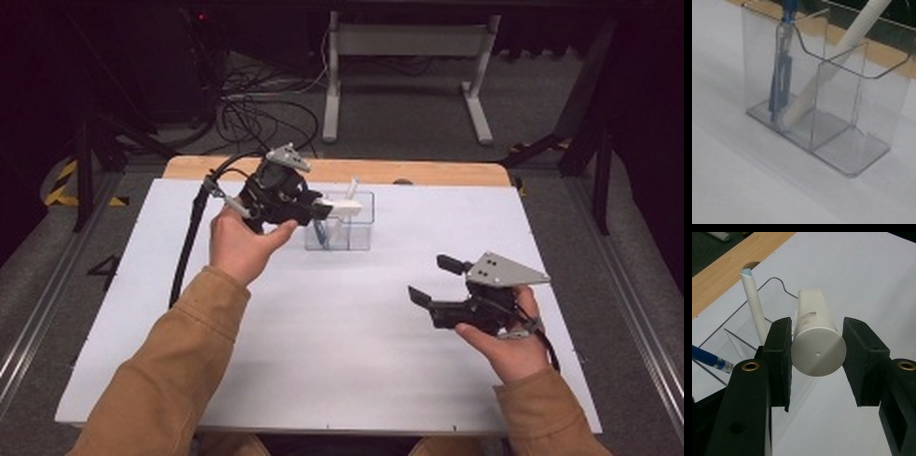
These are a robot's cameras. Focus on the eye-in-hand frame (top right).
what depth is the white tube near column 859, row 28 at
A) 17.4 cm
B) 28.9 cm
C) 48.0 cm
D) 10.5 cm
B
70 cm: is the holder near column 853, row 126 farther than that from the camera?
A) Yes
B) No
B
Kindly provide the distance between the white tube near column 859, row 28 and the holder near column 853, row 126.
A) 7.3 cm
B) 12.9 cm
C) 4.1 cm
D) 22.7 cm
A
